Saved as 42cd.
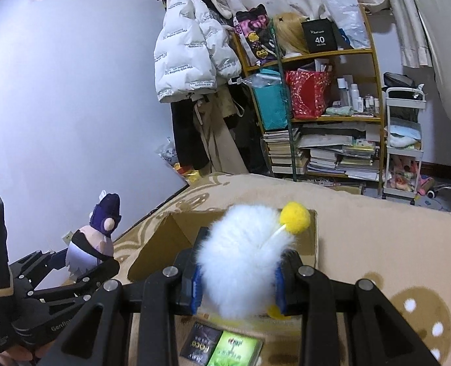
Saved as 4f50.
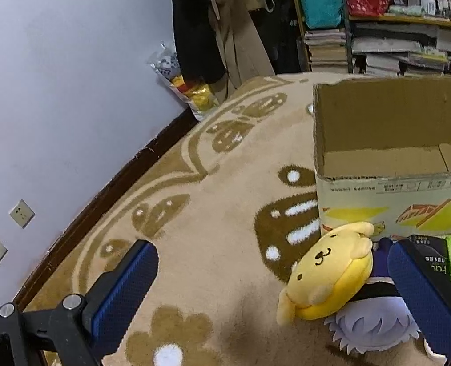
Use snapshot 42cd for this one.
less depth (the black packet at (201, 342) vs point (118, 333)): point (118, 333)
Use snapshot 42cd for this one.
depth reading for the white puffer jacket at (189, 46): 30.8 inches
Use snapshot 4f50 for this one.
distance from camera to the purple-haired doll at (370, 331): 6.5 inches
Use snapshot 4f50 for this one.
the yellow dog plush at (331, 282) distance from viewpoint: 7.5 inches
